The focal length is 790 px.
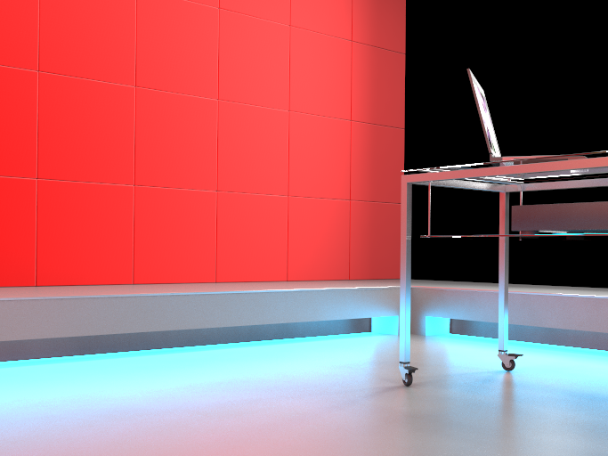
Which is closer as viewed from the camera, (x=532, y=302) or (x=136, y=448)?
(x=136, y=448)

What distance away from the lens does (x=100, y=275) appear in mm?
3860

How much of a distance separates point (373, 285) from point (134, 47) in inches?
68.3

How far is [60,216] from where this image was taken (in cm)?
374

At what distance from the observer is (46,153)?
12.1 feet

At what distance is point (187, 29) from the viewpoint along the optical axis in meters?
4.21

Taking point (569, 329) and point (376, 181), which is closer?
point (569, 329)

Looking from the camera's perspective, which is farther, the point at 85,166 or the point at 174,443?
the point at 85,166

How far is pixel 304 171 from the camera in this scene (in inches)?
186

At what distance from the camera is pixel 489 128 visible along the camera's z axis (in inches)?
98.7

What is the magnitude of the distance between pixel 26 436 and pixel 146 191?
93.0 inches

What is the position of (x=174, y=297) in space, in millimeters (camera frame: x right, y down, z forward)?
(-530, 285, 3210)

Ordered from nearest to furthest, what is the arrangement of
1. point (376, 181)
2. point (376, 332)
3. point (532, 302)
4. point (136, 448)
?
point (136, 448), point (532, 302), point (376, 332), point (376, 181)

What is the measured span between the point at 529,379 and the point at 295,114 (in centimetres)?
248

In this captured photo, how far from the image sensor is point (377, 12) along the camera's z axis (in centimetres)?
514

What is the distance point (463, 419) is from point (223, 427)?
61 cm

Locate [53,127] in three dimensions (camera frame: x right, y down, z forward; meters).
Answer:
(-1.18, -0.47, 3.73)

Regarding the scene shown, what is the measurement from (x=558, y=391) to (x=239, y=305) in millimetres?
1458

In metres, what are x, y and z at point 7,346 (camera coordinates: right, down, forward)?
(-1.12, 0.45, 2.97)

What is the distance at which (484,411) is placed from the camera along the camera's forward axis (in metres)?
2.13

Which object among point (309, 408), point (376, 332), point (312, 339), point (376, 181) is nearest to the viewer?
point (309, 408)

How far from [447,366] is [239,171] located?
1.90 m

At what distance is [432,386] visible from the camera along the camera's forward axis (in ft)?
8.20
